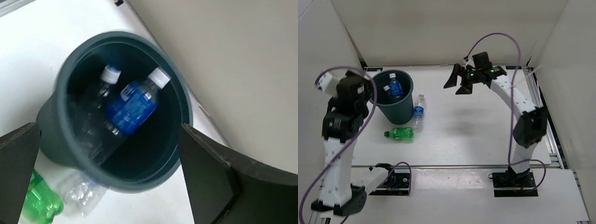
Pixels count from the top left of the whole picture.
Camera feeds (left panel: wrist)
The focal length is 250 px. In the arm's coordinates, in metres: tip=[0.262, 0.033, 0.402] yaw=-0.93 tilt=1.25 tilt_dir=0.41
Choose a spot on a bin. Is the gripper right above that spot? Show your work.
Bin: at (173, 85)
Spot straight below the gripper: (1, 160)
Offset right in the image ≈ 0.216 m
Offset up in the image ≈ 0.119 m
Image right, in the arm's axes = (cos(yaw), sin(yaw)) = (cos(-0.93), sin(-0.93)) = (0.598, -0.802)
Image up, in the arm's axes = (-sin(yaw), cos(yaw)) = (0.802, 0.598)
Move = offset right × image right + offset up × image up = 0.216 × (0.598, -0.802) + 0.119 × (0.802, 0.598) = (0.225, -0.102) m
Goal = tip + move = (0.262, 0.033) + (0.225, -0.102) = (0.487, -0.069) m
Distance to move = √(0.225² + (-0.102)²) = 0.247 m
Lined up (within 0.02 m)? 0.247 ≥ 0.02, so no
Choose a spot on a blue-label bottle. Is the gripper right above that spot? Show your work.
Blue-label bottle: at (133, 106)
Spot straight below the gripper: (1, 160)
Offset right in the image ≈ 0.149 m
Offset up in the image ≈ 0.078 m
Image right, in the arm's axes = (cos(yaw), sin(yaw)) = (cos(-0.93), sin(-0.93)) = (0.598, -0.802)
Image up, in the arm's axes = (-sin(yaw), cos(yaw)) = (0.802, 0.598)
Move = offset right × image right + offset up × image up = 0.149 × (0.598, -0.802) + 0.078 × (0.802, 0.598) = (0.152, -0.073) m
Goal = tip + move = (0.262, 0.033) + (0.152, -0.073) = (0.414, -0.040) m
Distance to move = √(0.152² + (-0.073)²) = 0.169 m
Lined up (within 0.02 m)? 0.169 ≥ 0.02, so no
